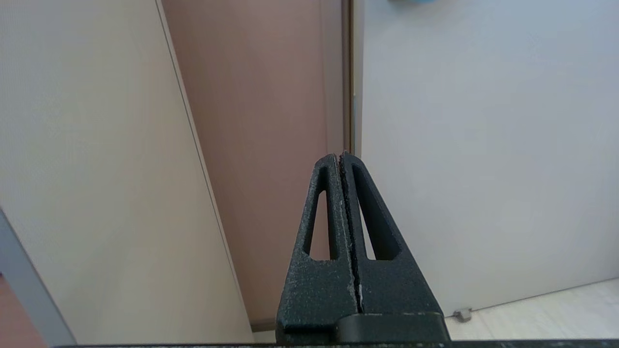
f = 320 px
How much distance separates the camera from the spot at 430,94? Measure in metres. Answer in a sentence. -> The z-distance from the camera to the spot at 430,94 is 0.563 metres.
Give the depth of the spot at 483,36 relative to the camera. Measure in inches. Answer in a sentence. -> Along the camera's viewing axis, the spot at 483,36 is 20.5 inches out.
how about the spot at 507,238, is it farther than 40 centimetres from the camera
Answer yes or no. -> yes
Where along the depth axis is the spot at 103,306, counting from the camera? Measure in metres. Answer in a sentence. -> The distance between the lens and the spot at 103,306 is 0.232 metres.
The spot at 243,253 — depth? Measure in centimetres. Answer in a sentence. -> Relative to the camera, the spot at 243,253 sits at a depth of 82.7 centimetres.
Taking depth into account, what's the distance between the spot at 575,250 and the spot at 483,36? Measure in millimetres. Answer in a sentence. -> As the crow flies, the spot at 575,250 to the spot at 483,36 is 693 millimetres.
